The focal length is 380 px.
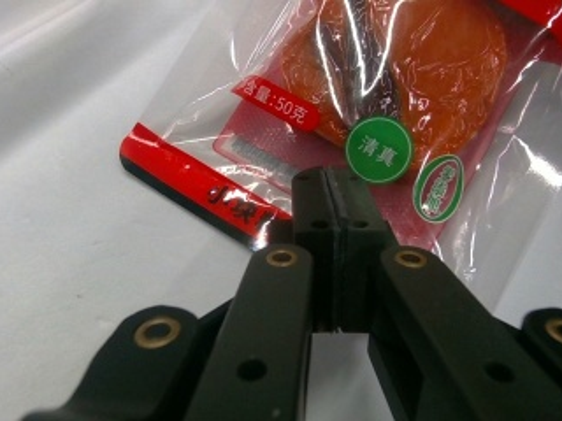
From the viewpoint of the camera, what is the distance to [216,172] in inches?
4.57

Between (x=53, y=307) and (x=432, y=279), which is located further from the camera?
(x=53, y=307)

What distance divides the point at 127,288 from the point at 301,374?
0.071 meters

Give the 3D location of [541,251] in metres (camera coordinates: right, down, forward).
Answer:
(0.081, 0.013, 0.114)

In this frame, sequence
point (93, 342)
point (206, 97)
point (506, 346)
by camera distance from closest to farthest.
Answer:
point (506, 346), point (93, 342), point (206, 97)

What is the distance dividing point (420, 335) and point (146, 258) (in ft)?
0.260

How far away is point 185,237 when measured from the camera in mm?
112

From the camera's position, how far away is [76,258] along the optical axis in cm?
10.9

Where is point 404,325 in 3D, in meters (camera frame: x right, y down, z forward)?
(0.020, 0.019, 0.062)

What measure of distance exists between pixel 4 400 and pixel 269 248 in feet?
0.253

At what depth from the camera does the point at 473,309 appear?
5.9 cm

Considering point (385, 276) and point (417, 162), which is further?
point (417, 162)

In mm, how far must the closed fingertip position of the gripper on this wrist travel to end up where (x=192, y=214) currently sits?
42

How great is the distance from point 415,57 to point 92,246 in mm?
110

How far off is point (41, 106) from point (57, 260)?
0.183 ft

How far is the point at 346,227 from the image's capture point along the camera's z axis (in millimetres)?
78

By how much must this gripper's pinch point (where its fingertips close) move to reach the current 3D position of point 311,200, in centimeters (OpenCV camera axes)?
(-0.8, -0.4, -2.2)

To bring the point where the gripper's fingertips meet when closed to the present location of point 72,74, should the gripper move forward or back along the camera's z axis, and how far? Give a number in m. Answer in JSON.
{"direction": "forward", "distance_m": 0.024}

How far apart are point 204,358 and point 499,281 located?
90 millimetres

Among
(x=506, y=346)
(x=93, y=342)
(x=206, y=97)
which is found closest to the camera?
(x=506, y=346)

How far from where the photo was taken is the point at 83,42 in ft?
0.464

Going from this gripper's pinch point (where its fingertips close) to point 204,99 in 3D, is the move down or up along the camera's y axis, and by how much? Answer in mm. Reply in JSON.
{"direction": "up", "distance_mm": 40}

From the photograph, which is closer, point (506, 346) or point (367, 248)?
point (506, 346)

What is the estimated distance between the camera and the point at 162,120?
0.422ft

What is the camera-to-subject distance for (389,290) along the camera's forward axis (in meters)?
0.068

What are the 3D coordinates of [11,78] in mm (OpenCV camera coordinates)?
(-92, -45, 134)

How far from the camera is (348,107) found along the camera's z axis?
0.368 feet
